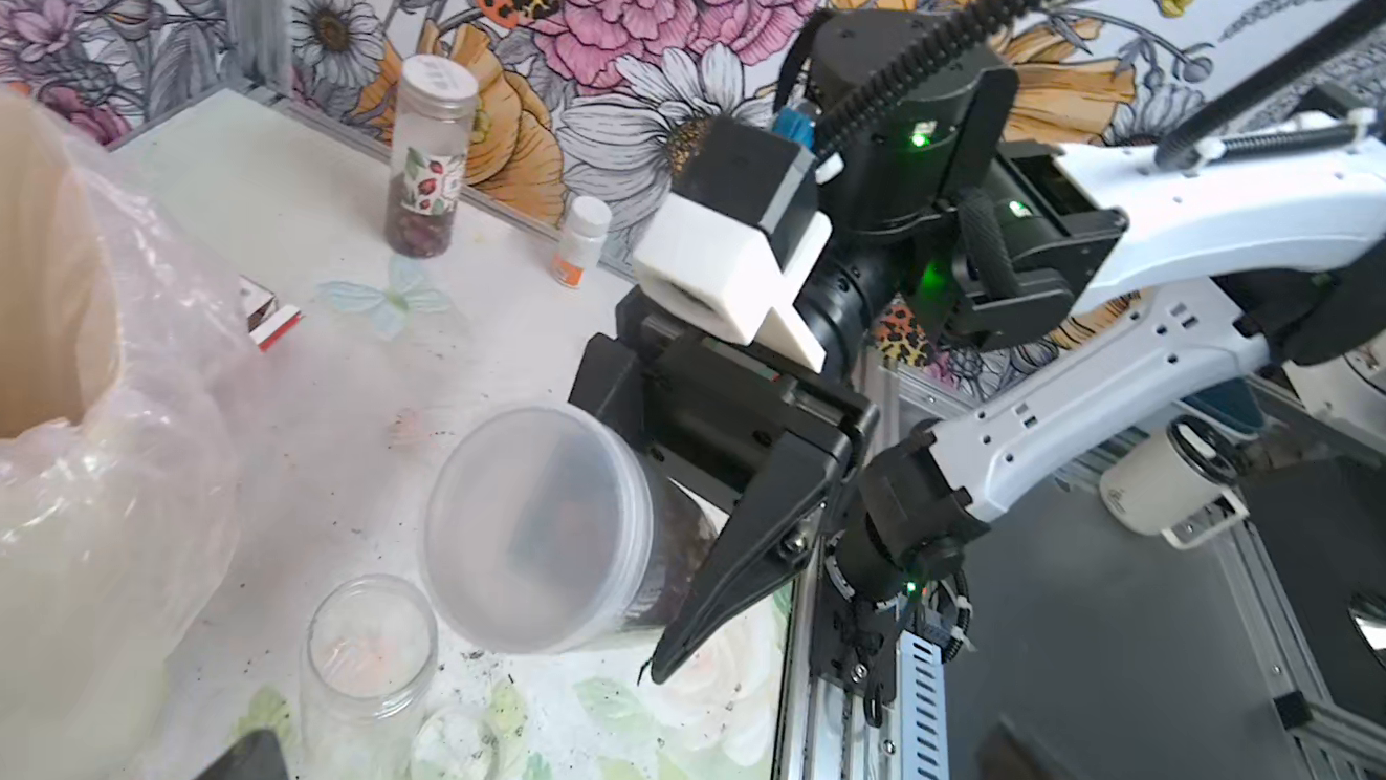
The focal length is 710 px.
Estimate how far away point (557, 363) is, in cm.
66.7
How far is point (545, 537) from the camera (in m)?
0.158
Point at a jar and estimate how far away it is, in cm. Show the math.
Pixel: (438, 89)
Edge pixels: (408, 256), (444, 59)
Apparent span = √((444 − 408)² + (256 − 59)²) = 200 px
Physical span ≈ 17.5 cm
Distance from the camera = focal length × physical span / apparent span = 710 × 17.5 / 200 = 62.1 cm
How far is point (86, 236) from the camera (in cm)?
25.8
